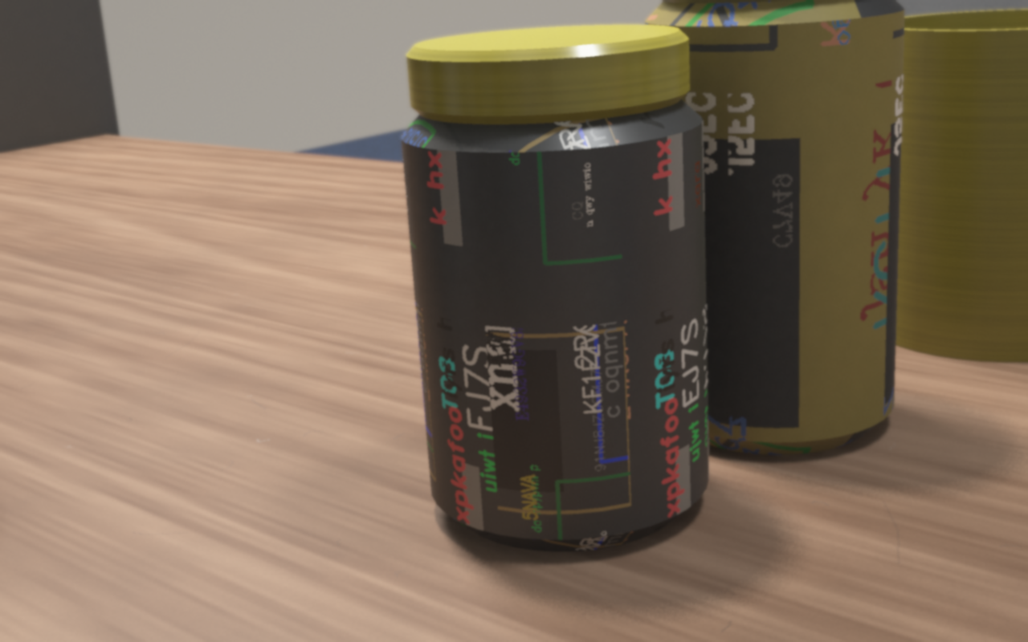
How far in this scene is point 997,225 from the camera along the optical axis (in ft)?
1.261

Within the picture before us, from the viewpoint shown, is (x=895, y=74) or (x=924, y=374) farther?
(x=924, y=374)

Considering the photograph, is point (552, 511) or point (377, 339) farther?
point (377, 339)

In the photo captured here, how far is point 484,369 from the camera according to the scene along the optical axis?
27.9 cm

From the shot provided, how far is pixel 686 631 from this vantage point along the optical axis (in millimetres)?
257

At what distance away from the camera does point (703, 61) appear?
0.311 metres

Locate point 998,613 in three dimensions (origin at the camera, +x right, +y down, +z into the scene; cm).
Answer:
(9.6, 5.8, 25.6)

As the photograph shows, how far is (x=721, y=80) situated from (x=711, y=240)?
1.56 inches

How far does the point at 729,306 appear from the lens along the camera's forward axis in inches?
12.78

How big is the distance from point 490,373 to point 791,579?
7.8cm

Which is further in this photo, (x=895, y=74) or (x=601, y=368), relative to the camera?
(x=895, y=74)

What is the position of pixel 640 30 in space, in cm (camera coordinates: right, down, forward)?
(2.8, -6.5, 28.7)

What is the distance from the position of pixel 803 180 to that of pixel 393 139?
5520 mm

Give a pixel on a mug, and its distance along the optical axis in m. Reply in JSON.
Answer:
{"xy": [964, 187], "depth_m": 0.385}

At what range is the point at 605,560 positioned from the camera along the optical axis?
288 millimetres

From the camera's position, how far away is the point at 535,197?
0.263m

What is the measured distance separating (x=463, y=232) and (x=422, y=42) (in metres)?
0.049

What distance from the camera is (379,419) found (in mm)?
381
